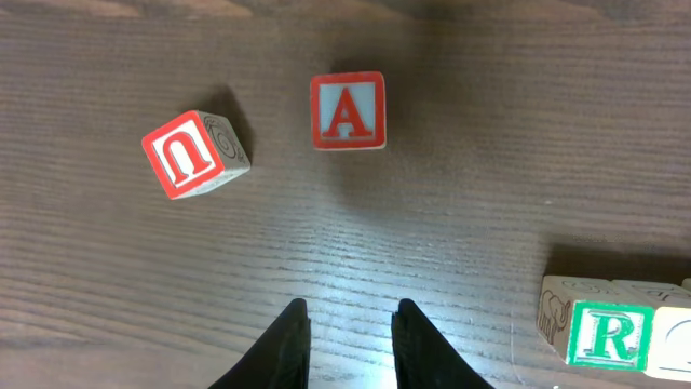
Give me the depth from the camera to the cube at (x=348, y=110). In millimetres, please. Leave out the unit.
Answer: 142
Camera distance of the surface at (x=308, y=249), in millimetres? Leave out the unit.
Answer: 182
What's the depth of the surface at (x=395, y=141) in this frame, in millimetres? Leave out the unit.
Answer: 171
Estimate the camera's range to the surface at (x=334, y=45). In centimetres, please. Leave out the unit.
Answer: 17.0
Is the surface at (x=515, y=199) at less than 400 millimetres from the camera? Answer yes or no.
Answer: Yes.
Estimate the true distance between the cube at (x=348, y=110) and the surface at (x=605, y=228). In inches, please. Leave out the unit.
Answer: 5.2
